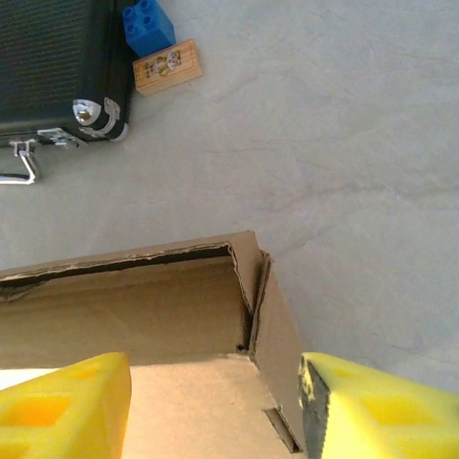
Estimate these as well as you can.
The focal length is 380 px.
What's the lateral misalignment of the small blue plastic brick relative to the jaws? Report lengths in cm. Roughly is fine. 5 centimeters to the left
Operator question: is the little wooden block on the right of the gripper? nope
How far must you still advance to be level with the little wooden block? Report lengths in cm. Roughly is fine. approximately 29 centimeters
wrist cam says up or down from the gripper's centerline for the small blue plastic brick? up
